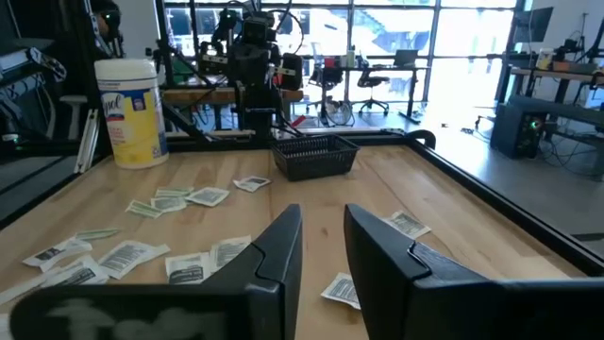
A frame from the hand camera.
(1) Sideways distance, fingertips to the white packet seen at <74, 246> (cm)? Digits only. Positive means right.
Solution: -29.8
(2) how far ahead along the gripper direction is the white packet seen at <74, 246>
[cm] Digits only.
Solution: 23.0
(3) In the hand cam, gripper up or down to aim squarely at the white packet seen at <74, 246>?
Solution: down
